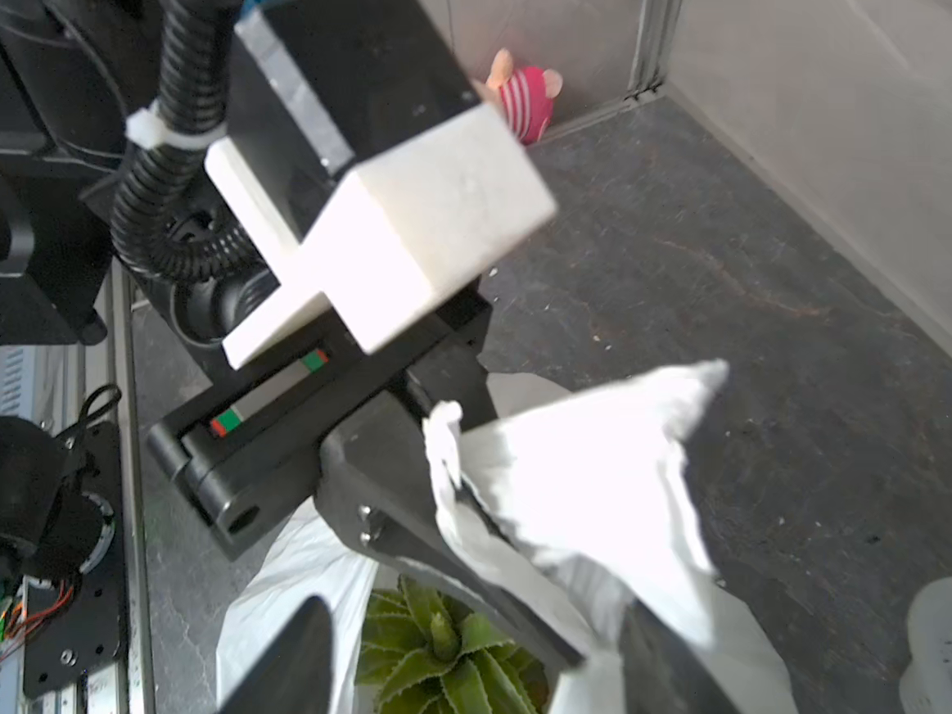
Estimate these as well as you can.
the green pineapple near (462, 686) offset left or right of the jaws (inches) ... left: 0.5
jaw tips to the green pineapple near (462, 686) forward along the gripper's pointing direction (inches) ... 3.4
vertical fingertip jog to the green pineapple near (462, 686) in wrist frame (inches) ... down: 6.4
